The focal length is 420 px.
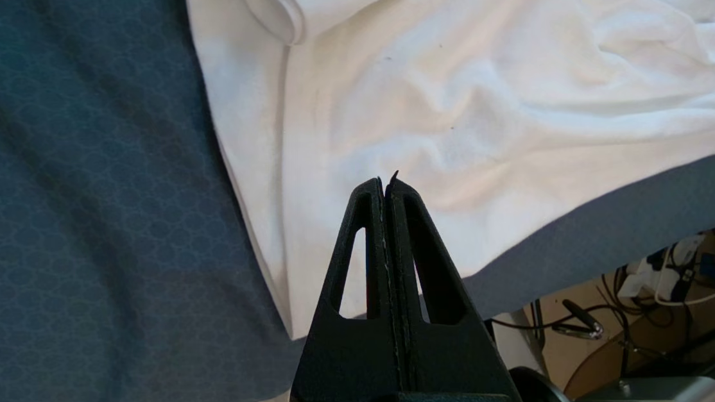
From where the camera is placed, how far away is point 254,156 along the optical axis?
158 millimetres

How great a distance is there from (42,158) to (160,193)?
0.038m

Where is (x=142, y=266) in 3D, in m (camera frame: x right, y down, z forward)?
(-0.080, 0.024, 0.152)

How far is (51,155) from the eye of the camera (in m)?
0.135

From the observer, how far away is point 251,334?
0.182m

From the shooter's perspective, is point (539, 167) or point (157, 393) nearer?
point (157, 393)

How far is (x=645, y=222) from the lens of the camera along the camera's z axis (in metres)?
0.303

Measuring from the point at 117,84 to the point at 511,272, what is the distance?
0.738 feet

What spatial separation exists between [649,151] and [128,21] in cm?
27.6

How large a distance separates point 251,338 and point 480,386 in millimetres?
135

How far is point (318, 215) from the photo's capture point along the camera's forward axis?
169 millimetres

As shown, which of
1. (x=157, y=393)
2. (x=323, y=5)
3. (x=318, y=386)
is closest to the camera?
(x=318, y=386)

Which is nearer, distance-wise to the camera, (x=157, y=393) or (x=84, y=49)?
(x=84, y=49)

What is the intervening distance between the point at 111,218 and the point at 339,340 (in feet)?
0.357

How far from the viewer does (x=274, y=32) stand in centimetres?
14.7

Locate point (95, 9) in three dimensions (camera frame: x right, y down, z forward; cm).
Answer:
(-8.7, -6.4, 13.7)

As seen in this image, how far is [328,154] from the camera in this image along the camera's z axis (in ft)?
0.560

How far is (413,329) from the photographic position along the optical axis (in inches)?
3.10

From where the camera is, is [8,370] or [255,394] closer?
[8,370]

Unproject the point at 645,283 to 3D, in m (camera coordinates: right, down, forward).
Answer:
(0.792, 0.229, 1.158)

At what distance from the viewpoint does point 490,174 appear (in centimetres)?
19.7

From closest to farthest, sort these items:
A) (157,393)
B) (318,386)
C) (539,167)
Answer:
1. (318,386)
2. (157,393)
3. (539,167)

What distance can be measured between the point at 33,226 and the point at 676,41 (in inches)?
12.75
